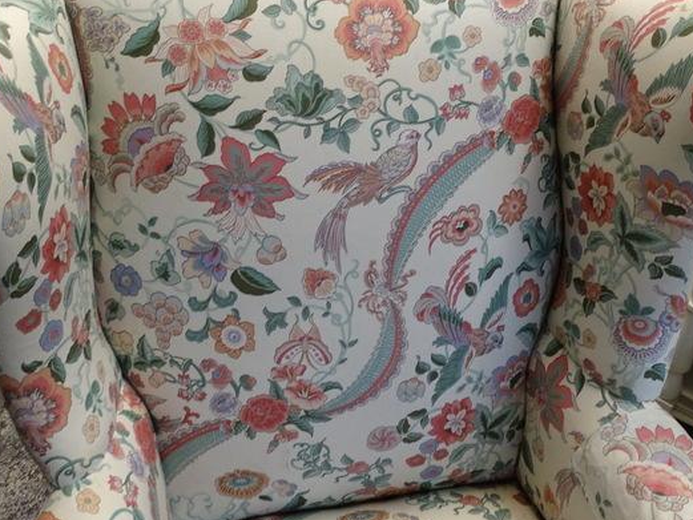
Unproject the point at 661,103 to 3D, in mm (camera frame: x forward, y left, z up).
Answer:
(628, -257, 128)

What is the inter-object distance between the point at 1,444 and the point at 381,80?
3.55ft

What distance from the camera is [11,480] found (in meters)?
1.33

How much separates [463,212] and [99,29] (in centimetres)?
38

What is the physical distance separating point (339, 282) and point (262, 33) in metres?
0.25

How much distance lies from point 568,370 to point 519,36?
0.34 metres

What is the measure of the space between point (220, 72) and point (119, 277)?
222 mm

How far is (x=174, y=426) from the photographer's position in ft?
2.62

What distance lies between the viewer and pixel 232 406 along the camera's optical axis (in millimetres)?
793

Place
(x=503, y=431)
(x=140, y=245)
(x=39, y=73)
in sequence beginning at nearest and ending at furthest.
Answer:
1. (x=39, y=73)
2. (x=140, y=245)
3. (x=503, y=431)

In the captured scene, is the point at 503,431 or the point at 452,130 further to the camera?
the point at 503,431

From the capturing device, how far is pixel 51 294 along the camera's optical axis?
0.64 metres

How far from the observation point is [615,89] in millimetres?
669

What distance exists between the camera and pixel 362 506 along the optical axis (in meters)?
0.88

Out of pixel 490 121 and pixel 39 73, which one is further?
pixel 490 121

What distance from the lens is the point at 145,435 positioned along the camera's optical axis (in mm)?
771

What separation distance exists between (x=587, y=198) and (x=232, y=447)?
0.44 meters

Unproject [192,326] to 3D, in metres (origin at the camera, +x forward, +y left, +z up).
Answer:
(0.75, 0.15, -0.06)

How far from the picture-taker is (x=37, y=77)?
614mm

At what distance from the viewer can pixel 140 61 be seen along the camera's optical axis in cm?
68

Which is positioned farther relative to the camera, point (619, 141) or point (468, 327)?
point (468, 327)

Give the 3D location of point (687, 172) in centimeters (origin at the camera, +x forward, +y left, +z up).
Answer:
(63, -28, 7)

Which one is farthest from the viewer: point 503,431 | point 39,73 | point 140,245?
point 503,431
